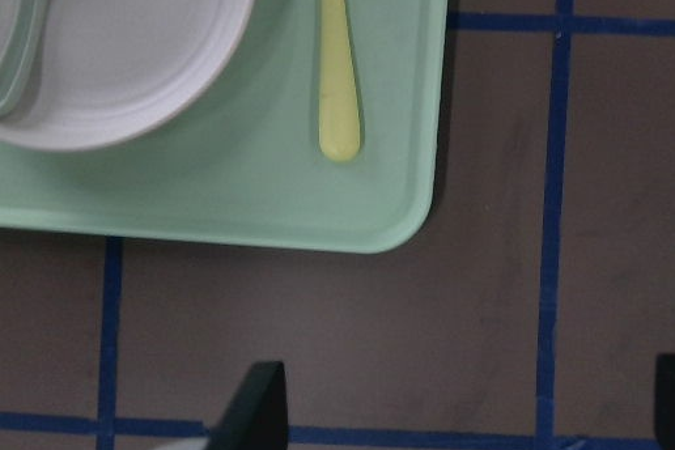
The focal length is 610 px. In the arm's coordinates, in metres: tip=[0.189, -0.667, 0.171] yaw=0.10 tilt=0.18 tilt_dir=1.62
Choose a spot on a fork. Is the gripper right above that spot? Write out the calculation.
Fork: at (335, 20)
Spot straight below the gripper: (443, 281)
Offset right in the picture ≈ -0.056 m
Offset up in the picture ≈ 0.143 m
Picture right, in the arm's axes = (cos(yaw), sin(yaw)) = (cos(0.10), sin(0.10)) = (0.995, 0.100)
Picture up, in the arm's axes = (-sin(yaw), cos(yaw)) = (-0.100, 0.995)
Move = offset right × picture right + offset up × picture up = -0.056 × (0.995, 0.100) + 0.143 × (-0.100, 0.995) = (-0.070, 0.137) m
Goal = tip + move = (0.189, -0.667) + (-0.070, 0.137) = (0.119, -0.530) m
Distance to move = √((-0.070)² + 0.137²) = 0.154 m
Lined up (within 0.02 m)? 0.154 ≥ 0.02, so no
